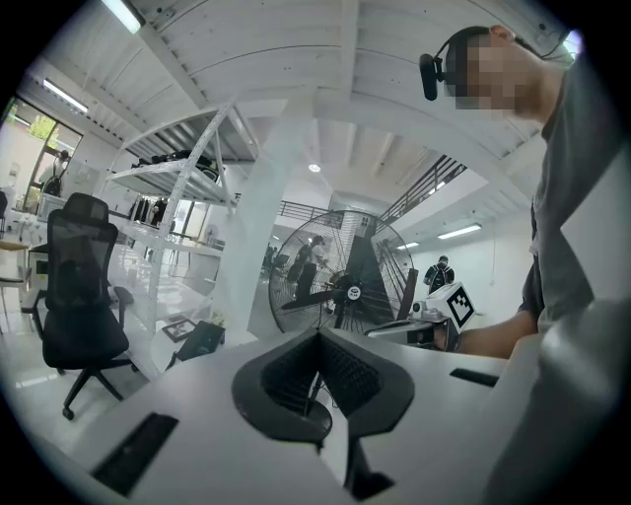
- lens-to-spot at pixel (215, 139) distance: 0.618 m
- the spot at pixel (348, 270) ↔ the spot at pixel (428, 307) distance: 0.474 m
- direct distance the spot at pixel (422, 308)–the spot at pixel (436, 171): 3.823 m
- depth to the spot at pixel (348, 270): 0.685 m
- the spot at pixel (436, 171) camera range: 2.460 m
